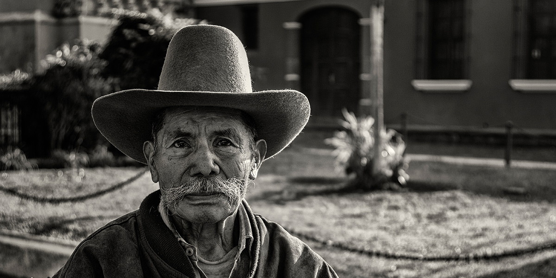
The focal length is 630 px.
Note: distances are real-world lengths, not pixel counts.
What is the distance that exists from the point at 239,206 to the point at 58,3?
46.9 feet

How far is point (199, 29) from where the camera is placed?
208 cm

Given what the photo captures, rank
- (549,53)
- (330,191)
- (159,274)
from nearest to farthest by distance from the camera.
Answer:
(159,274) → (330,191) → (549,53)

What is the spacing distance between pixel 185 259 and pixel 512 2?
1310 cm

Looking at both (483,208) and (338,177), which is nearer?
(483,208)

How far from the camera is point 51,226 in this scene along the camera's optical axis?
6148 mm

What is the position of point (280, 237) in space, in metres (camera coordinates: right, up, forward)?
(0.01, -0.34, 2.19)

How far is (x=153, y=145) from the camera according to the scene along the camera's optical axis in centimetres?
214

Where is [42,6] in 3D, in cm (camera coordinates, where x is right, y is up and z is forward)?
(-560, 316, 1505)

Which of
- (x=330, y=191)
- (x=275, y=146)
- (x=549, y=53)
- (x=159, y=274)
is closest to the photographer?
(x=159, y=274)

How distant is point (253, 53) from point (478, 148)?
258 inches

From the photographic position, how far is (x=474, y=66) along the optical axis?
14125 millimetres

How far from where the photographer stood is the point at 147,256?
6.45ft

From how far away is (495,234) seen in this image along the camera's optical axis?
20.0ft

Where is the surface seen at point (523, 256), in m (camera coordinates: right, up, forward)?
(2.03, -0.97, 5.23)

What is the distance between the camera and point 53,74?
10.7 metres

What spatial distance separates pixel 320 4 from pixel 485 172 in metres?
7.44

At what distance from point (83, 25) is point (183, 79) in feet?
45.3

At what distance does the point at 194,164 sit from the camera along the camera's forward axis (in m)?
1.97

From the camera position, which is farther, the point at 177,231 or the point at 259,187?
the point at 259,187

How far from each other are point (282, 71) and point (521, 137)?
617 centimetres

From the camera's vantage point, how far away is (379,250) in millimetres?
5375

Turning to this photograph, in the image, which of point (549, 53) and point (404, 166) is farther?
point (549, 53)
